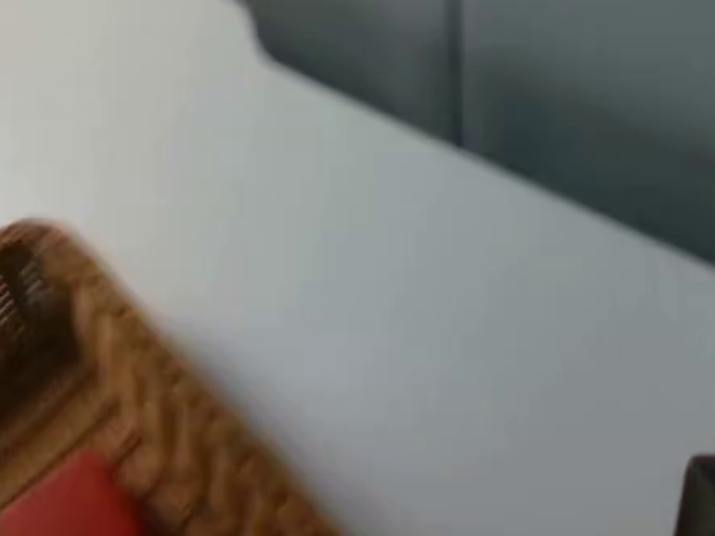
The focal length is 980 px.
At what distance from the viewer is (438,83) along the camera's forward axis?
0.666m

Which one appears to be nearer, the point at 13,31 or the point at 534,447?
the point at 534,447

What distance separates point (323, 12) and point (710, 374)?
0.361m

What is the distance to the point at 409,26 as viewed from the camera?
0.641 metres

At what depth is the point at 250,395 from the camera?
53.0 cm

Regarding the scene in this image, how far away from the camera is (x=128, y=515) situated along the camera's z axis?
0.435 metres

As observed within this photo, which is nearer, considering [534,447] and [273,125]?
[534,447]

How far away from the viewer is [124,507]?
1.434 feet

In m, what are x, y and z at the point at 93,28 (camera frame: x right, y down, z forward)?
(-0.180, -0.164, 0.680)

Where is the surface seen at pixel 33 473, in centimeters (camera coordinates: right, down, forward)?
(-16.3, 10.4, 50.6)

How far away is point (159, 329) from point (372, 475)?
150mm

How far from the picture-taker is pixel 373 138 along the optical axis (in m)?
0.602

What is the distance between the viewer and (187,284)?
1.869 feet

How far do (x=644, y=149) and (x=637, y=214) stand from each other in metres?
0.060

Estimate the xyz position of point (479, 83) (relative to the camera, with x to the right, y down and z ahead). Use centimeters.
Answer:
(7.9, -12.0, 64.0)

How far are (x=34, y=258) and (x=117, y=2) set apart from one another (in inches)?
10.23

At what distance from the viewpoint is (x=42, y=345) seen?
0.543m

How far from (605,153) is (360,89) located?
0.656 ft

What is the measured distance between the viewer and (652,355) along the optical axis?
511 millimetres

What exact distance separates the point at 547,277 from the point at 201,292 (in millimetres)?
195

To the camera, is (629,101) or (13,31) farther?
(13,31)
